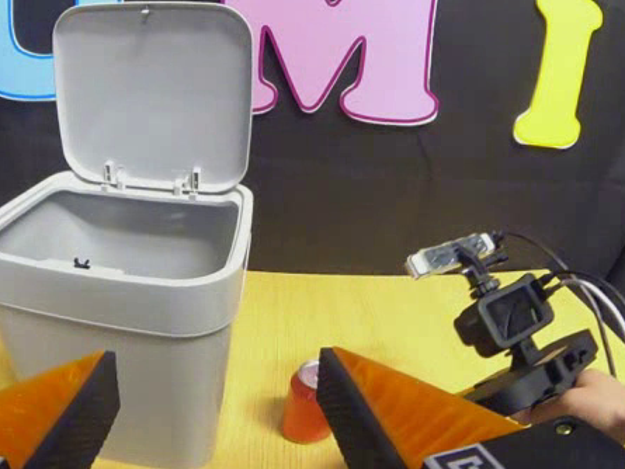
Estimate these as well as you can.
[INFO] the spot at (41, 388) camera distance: 11.0 centimetres
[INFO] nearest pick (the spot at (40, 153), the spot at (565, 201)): The spot at (40, 153)
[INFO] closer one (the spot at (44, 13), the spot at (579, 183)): The spot at (44, 13)
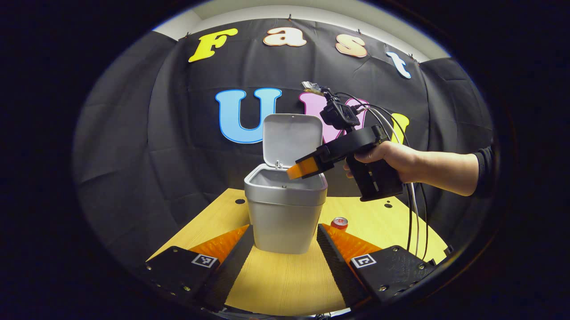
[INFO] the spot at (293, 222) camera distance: 34.0 centimetres
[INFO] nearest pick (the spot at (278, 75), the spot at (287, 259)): The spot at (287, 259)
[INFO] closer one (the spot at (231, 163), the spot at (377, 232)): The spot at (377, 232)
